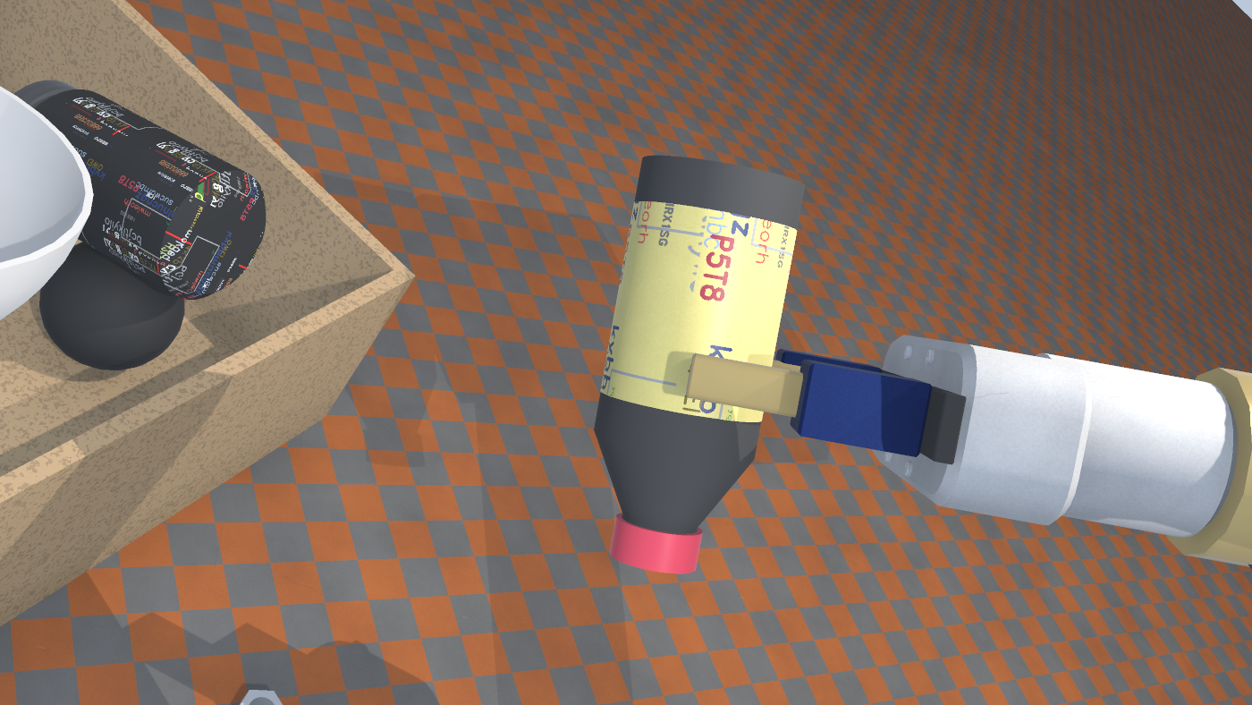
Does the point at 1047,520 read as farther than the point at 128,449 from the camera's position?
No

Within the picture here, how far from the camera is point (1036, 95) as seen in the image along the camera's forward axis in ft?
6.50

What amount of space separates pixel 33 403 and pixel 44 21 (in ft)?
0.71

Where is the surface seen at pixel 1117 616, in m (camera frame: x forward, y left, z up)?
(1.001, -0.420, -0.226)

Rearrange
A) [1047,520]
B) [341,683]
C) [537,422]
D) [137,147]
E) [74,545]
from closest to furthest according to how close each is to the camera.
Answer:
[1047,520] < [74,545] < [137,147] < [341,683] < [537,422]

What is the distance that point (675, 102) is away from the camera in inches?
46.65

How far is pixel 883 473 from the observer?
3.100 ft

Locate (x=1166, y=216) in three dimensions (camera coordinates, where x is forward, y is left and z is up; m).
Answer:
(1.930, -0.890, 0.223)

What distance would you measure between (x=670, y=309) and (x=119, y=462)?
0.24 meters

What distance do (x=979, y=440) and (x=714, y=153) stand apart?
85.6 cm

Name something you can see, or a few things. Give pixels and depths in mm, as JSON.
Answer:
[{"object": "jar", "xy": [156, 194], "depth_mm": 512}, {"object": "ball", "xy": [107, 312], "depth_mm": 556}]

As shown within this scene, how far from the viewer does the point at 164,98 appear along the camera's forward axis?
0.61 metres

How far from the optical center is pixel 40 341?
58.9cm

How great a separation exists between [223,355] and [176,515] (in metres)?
0.11

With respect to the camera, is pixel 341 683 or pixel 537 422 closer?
pixel 341 683

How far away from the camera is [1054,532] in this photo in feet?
3.40

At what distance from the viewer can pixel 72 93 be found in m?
0.55

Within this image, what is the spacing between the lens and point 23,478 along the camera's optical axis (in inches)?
16.07
